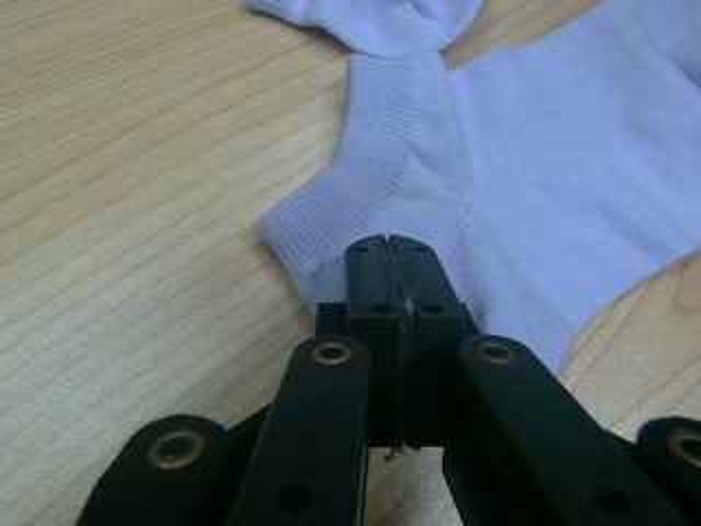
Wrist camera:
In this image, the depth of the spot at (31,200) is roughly 11.5 centimetres.
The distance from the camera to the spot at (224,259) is 11.4 centimetres.
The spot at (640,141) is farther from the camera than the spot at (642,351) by 2.3 centimetres.
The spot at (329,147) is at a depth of 13.2 centimetres.
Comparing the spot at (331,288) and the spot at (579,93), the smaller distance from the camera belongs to the spot at (331,288).
